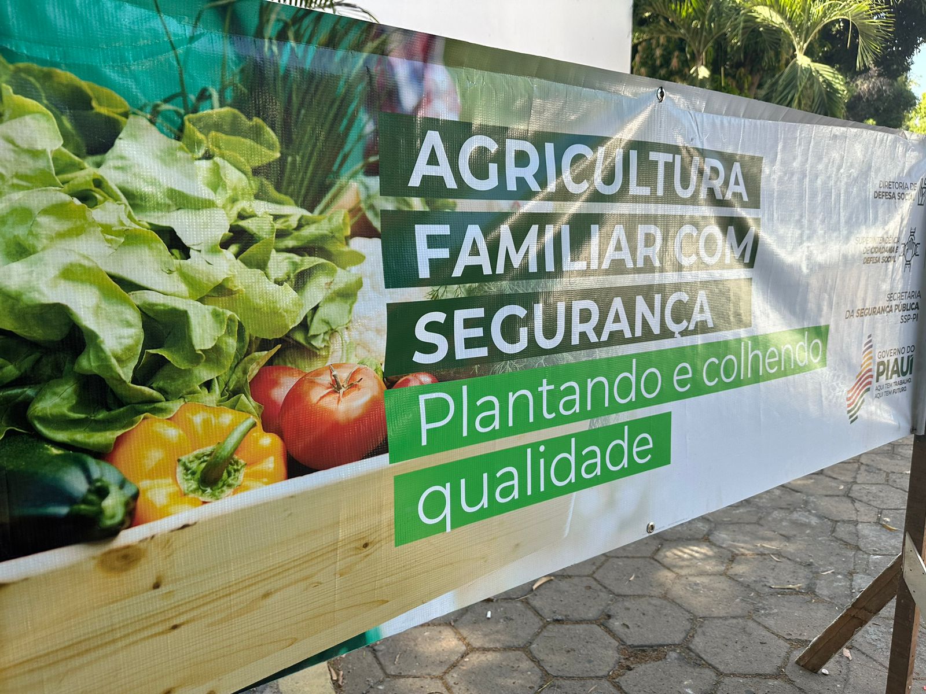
- How far off is the hexagonal paving stone at <576, 650> from whoever took this picture? Answer in m. A rough figure will do. Just the number.
= 2.8
- Compute the depth of the wooden plank at <853, 618> in camera coordinates. Answer in m. A rough figure will do. Just the number.
= 2.5
- Checking: how far is point <248, 47> from my camera right now? Answer in m. A rough figure will do. Just the number.
= 1.4
- Report the depth value at point <288, 511>. Answer in m. A rough figure will do. Just the number.
= 1.5
